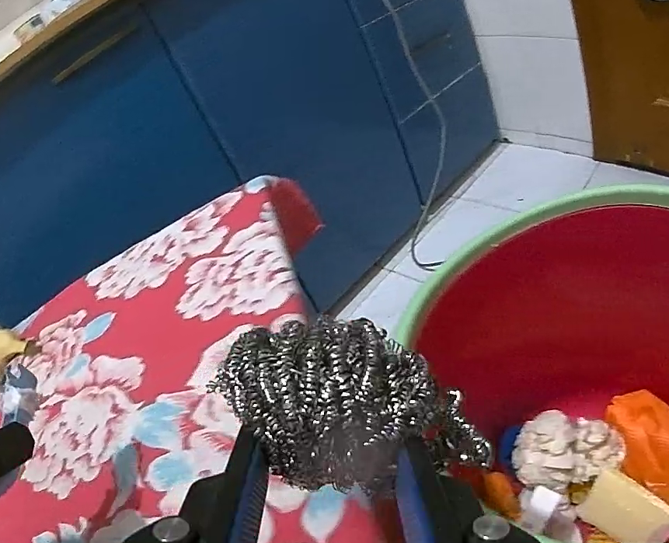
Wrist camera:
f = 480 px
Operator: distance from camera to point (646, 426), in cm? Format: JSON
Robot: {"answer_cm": 33.2}
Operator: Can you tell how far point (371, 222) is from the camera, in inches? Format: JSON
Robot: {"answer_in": 41.7}
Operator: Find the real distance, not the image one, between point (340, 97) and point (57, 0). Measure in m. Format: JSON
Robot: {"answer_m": 0.740}
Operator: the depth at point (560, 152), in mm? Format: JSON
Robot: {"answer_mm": 1207}
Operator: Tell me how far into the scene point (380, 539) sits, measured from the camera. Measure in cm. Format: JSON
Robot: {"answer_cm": 17.4}
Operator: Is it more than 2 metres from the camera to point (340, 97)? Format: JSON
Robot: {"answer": false}
